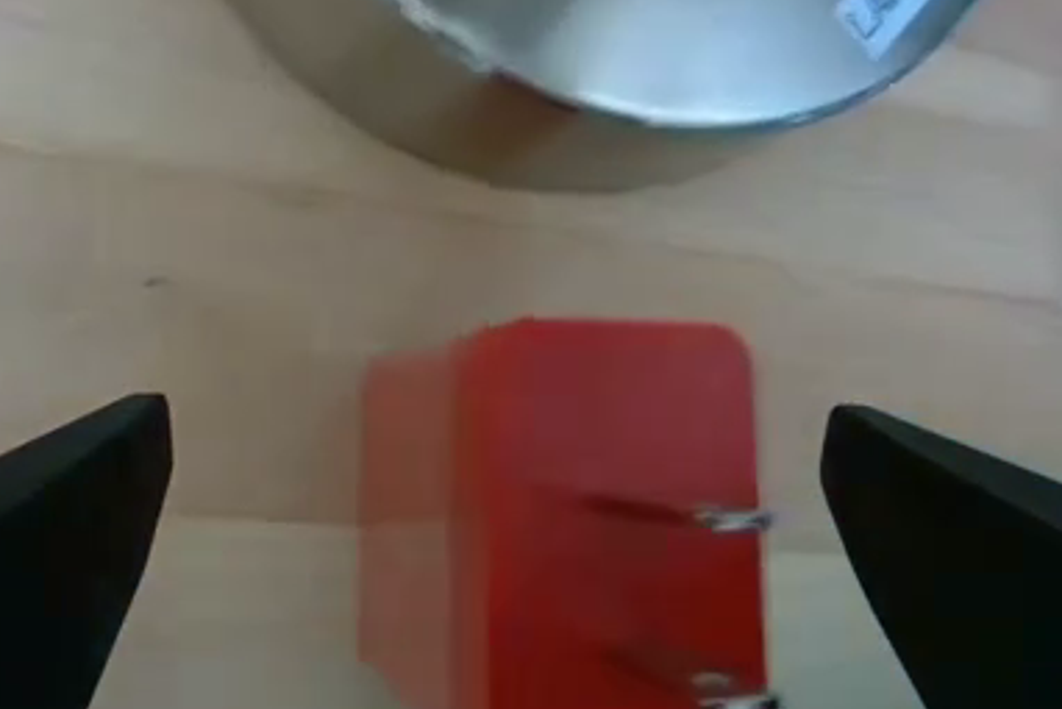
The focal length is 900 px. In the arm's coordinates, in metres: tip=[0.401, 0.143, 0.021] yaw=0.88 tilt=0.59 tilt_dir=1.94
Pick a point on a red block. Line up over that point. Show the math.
Red block: pixel (582, 510)
Spot straight below the gripper: (491, 438)
Gap right in the image ~ -0.004 m
Gap up in the image ~ -0.006 m
Image right, in the arm's axes = (cos(yaw), sin(yaw)) = (cos(0.88), sin(0.88)) = (0.637, 0.771)
Image up, in the arm's axes = (-sin(yaw), cos(yaw)) = (-0.771, 0.637)
Move = gap right * image right + gap up * image up = -0.004 * (0.637, 0.771) + (-0.006) * (-0.771, 0.637) = (0.002, -0.007) m
New position = tip + move = (0.401, 0.143) + (0.002, -0.007) = (0.403, 0.136) m
Length of the move = sqrt(0.002**2 + (-0.007)**2) = 0.007 m
Lined up to begin with (within 0.02 m)? 0.007 < 0.02, so yes
